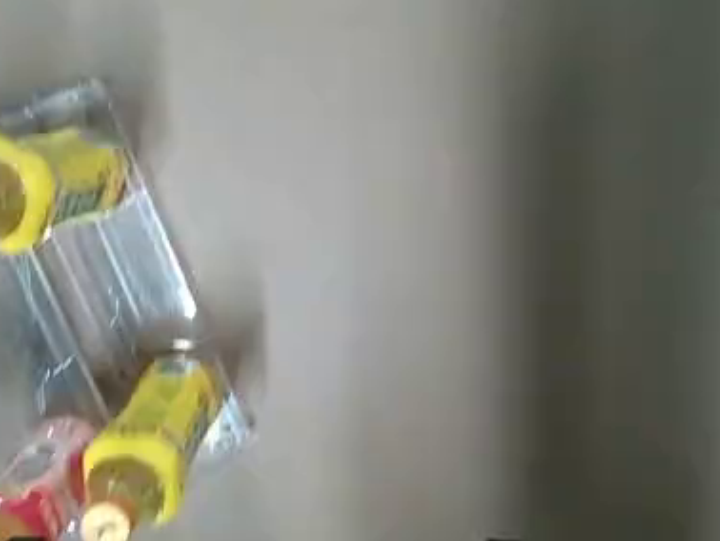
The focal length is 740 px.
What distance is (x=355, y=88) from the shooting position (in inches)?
22.23

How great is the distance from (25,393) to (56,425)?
4.51 inches

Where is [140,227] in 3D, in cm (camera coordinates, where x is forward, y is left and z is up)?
(58.5, 17.7, 3.4)

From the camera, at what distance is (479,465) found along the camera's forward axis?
0.630 metres

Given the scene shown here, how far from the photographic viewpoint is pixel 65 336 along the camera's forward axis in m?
0.603

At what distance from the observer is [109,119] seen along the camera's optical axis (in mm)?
566

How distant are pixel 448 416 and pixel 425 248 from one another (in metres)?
0.144

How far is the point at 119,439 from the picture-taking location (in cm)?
44.7

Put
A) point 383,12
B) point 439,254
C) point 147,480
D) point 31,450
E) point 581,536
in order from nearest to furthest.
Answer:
point 147,480 < point 31,450 < point 383,12 < point 439,254 < point 581,536

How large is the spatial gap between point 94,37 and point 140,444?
31.2cm

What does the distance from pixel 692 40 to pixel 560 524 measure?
1.317 ft

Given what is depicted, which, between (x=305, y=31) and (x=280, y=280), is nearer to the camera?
(x=305, y=31)

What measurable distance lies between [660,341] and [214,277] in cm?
36.3

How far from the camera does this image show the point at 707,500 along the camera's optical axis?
2.093 ft

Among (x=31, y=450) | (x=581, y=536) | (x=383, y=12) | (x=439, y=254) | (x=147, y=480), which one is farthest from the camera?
(x=581, y=536)

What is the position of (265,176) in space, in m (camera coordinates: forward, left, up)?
(0.578, 0.074, 0.073)

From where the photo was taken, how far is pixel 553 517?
2.100 feet

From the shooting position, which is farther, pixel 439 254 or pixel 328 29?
pixel 439 254

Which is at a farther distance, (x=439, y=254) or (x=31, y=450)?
(x=439, y=254)

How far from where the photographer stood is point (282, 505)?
0.638 meters

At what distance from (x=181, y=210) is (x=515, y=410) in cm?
31.8

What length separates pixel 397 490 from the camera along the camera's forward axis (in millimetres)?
635

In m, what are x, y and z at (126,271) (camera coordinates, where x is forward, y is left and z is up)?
(0.592, 0.191, -0.001)
